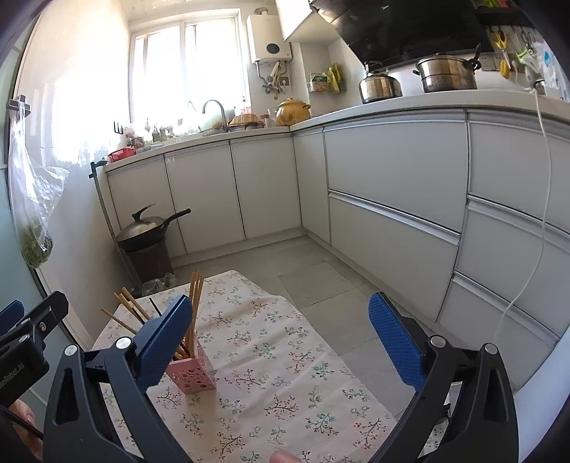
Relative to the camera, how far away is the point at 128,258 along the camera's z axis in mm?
972

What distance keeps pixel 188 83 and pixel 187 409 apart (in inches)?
84.14

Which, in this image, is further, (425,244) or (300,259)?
(300,259)

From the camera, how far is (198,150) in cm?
116.5

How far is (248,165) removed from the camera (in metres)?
1.294

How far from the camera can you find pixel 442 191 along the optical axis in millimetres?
476

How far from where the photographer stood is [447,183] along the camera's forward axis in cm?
45.2

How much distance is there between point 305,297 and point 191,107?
174.1 cm

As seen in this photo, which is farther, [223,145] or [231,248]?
[231,248]

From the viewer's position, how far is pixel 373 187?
759 mm

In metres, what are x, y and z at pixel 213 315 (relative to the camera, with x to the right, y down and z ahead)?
(-0.176, 0.206, 0.523)

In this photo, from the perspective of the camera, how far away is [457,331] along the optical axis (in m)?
0.473

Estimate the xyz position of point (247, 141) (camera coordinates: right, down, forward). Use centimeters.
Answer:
(-20.7, -57.4, 124.1)

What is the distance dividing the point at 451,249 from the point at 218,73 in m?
2.076

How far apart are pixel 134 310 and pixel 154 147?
1595mm

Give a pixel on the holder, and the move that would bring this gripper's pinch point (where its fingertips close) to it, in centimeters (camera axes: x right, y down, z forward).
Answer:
(192, 373), offset (-15.5, 20.3, 17.3)

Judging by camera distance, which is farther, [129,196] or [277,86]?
[277,86]

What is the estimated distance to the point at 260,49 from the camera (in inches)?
53.03
